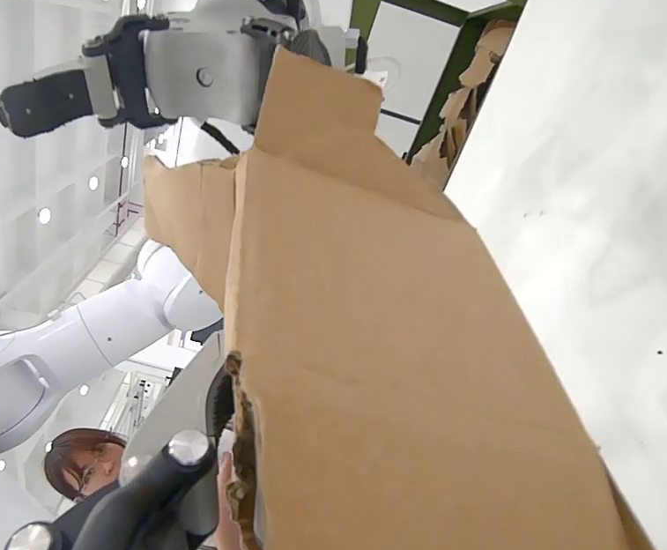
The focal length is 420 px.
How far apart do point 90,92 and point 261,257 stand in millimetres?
155

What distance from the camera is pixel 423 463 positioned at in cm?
6.6

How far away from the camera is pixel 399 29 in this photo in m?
1.060

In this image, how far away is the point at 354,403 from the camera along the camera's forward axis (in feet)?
0.218

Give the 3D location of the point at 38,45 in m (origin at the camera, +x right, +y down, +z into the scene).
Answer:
(-3.559, -2.838, 4.733)

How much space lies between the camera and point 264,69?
0.190 m

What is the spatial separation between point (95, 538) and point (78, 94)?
0.605 ft

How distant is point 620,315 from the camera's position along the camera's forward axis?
0.314 m

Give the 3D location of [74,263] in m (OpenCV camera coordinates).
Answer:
(-4.019, -0.217, 5.923)

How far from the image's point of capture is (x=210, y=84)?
199 mm

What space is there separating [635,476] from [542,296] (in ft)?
0.538

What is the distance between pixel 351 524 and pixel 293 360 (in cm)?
2.5

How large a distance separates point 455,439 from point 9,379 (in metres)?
0.510

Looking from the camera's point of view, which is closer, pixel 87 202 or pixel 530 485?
pixel 530 485

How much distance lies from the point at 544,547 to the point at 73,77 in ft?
0.717

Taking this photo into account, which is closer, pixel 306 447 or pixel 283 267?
pixel 306 447

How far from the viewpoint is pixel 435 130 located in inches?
43.27

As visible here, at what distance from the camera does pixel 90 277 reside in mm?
6103

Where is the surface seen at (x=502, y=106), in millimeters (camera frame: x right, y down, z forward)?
(189, -190, 536)

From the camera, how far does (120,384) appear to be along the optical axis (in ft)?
17.455

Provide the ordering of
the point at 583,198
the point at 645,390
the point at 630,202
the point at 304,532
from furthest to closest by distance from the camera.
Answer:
the point at 583,198 > the point at 630,202 > the point at 645,390 > the point at 304,532

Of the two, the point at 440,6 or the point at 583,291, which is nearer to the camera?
the point at 583,291

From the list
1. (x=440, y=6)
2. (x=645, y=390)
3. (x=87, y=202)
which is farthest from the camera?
(x=87, y=202)
